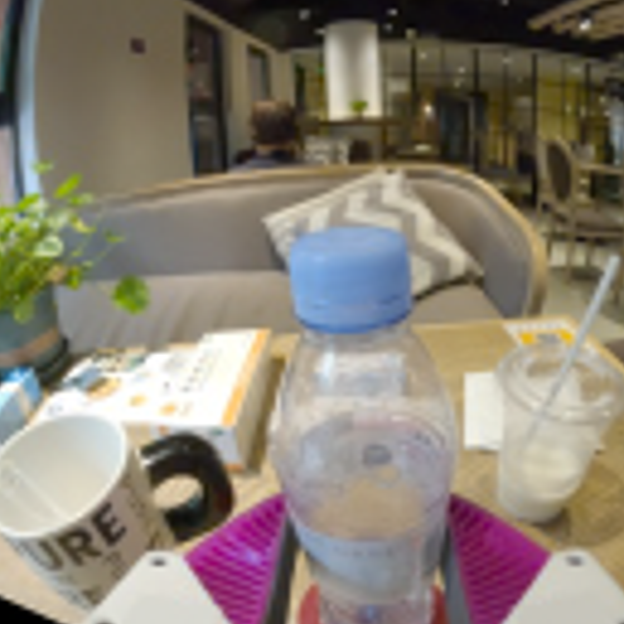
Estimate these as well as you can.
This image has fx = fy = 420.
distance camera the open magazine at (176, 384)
0.37 meters
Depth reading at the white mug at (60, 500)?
0.19 meters
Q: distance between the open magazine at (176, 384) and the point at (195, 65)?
4.05 meters
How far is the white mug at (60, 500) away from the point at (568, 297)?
2.84 meters
